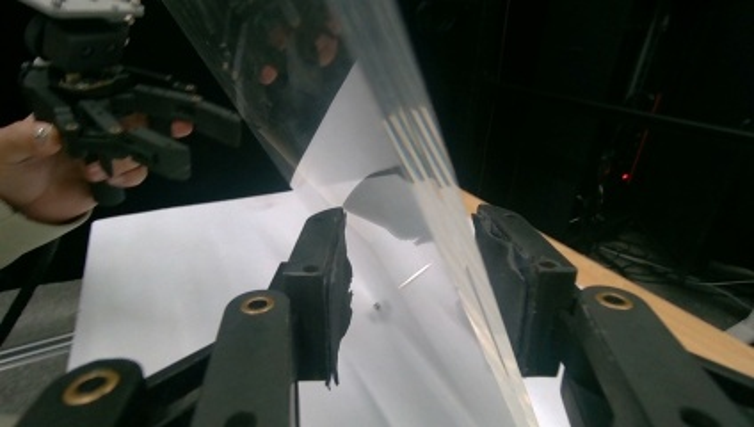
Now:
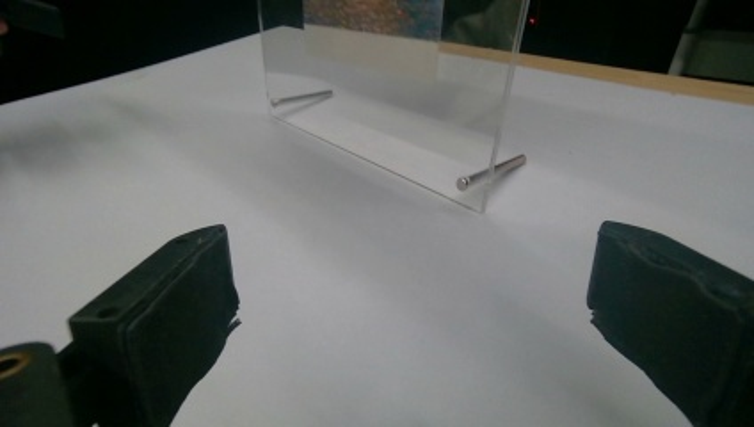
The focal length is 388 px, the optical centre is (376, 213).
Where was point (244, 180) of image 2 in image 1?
[348, 398]
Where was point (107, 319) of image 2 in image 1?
on the gripper
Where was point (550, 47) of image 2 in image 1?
[640, 207]
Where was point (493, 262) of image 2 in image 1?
out of view
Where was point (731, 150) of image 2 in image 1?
out of view
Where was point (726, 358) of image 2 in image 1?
on the gripper
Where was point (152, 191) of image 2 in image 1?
hidden
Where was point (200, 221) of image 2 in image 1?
out of view
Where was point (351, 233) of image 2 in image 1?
out of view
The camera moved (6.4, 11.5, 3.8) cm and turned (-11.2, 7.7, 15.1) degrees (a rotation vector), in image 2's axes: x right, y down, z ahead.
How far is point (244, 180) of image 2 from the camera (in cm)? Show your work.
In image 1: (348, 398)
Lens distortion: small
Without the rotation = (348, 398) rotated by (11.2, -7.7, -15.1) degrees = (336, 321)
Parallax in y = 321 − 180 = 141 px
Pixels from centre = 321 − 213 = 108 px
Depth = (focal length × move down − pixels from centre × move ahead) / parallax = (388 × 11.5 − 108 × 3.8) / 141 = (4462 − 410.4) / 141 = 4051.6 / 141 = 28.7 cm
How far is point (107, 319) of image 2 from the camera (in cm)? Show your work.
In image 1: it moves with the camera, so can't triangulate
Estimated depth ≈ 5.6 cm
